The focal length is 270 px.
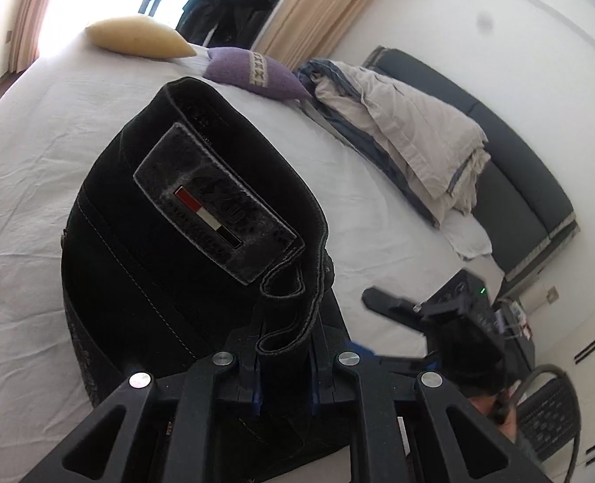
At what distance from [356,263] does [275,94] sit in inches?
33.41

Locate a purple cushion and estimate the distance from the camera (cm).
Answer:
(250,72), 92.3 cm

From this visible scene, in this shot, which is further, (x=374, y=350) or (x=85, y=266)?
(x=374, y=350)

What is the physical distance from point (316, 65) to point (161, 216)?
1.38 m

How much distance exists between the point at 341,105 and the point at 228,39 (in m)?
1.78

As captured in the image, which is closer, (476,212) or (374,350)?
(374,350)

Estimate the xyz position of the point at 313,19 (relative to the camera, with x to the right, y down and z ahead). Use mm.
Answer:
(226, -2643, 2452)

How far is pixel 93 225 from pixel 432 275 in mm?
818

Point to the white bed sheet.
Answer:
(21, 226)

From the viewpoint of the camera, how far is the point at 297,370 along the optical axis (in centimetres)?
8.4

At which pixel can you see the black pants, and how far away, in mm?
(188, 235), 108 mm

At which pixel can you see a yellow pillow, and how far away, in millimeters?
(140, 37), 593 millimeters

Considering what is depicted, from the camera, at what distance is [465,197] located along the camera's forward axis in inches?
49.86

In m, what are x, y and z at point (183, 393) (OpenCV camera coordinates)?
(-0.030, 0.041, 0.061)

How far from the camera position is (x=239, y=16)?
1832mm

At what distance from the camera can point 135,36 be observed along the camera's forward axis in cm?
57.8

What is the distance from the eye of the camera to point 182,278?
0.378 feet

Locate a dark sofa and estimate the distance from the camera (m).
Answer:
(513, 173), 1.324 m

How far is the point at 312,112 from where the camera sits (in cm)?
118.4

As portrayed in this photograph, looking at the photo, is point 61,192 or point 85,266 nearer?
point 85,266

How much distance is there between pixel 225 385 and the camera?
70 millimetres

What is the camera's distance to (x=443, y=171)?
1.05 meters
